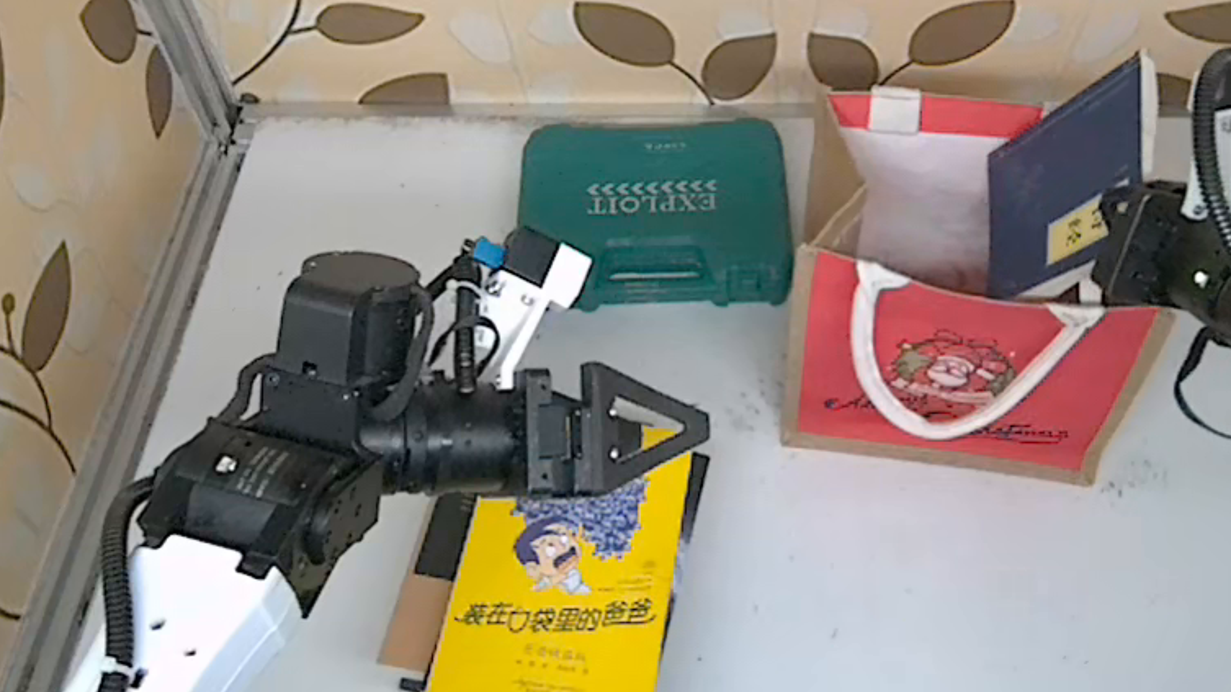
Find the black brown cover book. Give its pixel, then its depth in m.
(407, 640), 0.792 m
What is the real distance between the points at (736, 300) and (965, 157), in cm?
24.6
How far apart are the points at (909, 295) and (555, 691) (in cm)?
33.9
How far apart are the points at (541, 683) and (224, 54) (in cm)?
76.5
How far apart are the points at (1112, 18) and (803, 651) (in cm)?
66.6
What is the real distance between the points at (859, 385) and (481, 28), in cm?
55.1
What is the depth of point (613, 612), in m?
0.780
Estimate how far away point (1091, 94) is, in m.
0.811
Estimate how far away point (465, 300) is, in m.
0.639
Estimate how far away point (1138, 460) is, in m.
0.967
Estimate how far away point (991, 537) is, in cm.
95.4
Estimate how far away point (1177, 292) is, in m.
0.651
